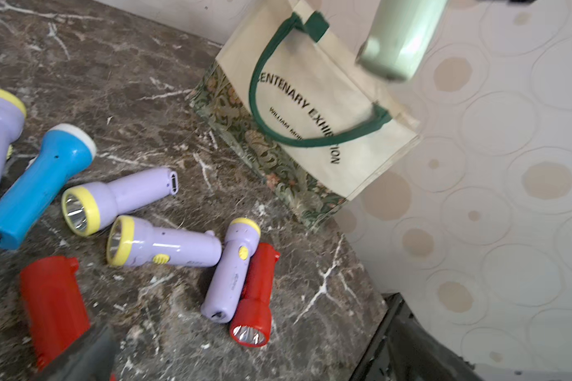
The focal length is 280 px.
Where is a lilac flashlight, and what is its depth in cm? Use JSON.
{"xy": [242, 238], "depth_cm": 35.4}
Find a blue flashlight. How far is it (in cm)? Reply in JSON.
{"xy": [66, 154], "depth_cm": 26.9}
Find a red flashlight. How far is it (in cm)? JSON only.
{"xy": [250, 326], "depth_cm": 29.4}
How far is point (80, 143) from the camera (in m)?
0.280
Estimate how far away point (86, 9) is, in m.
0.473
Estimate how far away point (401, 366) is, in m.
0.088
